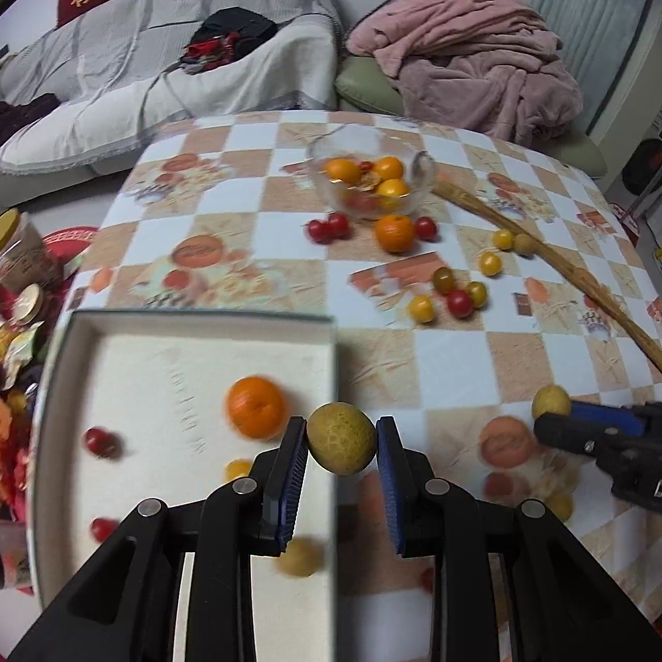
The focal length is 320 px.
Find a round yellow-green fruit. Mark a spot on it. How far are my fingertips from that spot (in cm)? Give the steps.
Where the fingertips would meet: at (341, 427), depth ≈ 13.1 cm
Round yellow-green fruit: at (340, 433), depth ≈ 10.7 cm
Forward = object depth - fingertip depth = 10.7 - 13.1 = -2.4 cm
Right of the fingertips ≈ 0.0 cm
Down from the fingertips ≈ -0.4 cm
Distance = √(forward² + right² + down²) = √((-2.4)² + 0.0² + (-0.4)²) = 2.4 cm
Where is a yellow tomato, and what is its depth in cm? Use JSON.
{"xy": [420, 307], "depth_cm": 23.3}
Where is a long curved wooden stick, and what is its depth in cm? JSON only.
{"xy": [577, 276], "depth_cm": 28.6}
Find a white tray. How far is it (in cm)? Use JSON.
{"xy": [151, 377], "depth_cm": 20.1}
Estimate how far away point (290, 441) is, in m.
0.101
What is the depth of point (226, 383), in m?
0.206
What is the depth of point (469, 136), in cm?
39.1
